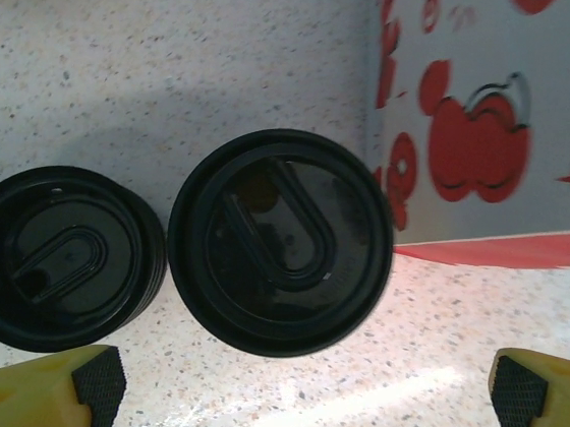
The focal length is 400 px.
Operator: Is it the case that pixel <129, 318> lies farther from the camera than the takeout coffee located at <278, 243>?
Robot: Yes.
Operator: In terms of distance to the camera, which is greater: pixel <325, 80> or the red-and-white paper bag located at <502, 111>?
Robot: Pixel <325, 80>.
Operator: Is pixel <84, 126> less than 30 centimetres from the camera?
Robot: Yes.
